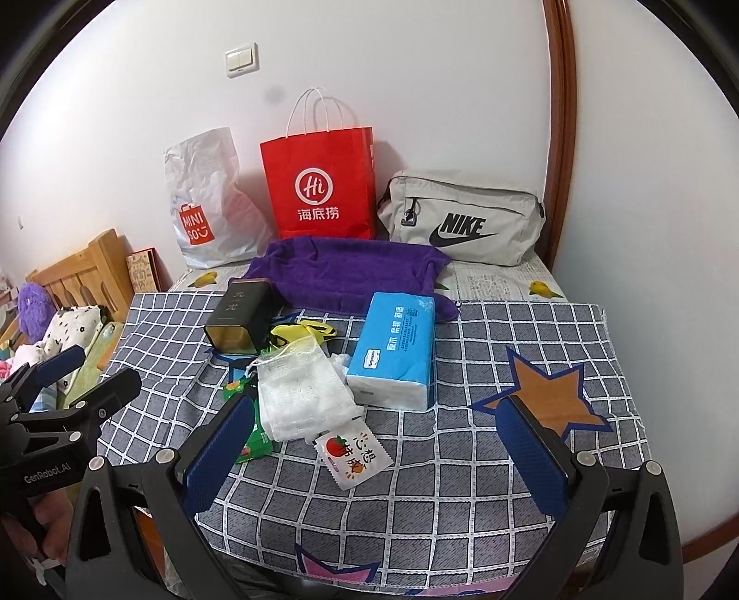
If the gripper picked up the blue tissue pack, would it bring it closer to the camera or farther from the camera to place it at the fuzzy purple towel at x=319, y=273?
Farther
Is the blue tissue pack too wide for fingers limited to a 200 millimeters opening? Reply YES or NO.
NO
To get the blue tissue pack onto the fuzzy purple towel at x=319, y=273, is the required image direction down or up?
Up
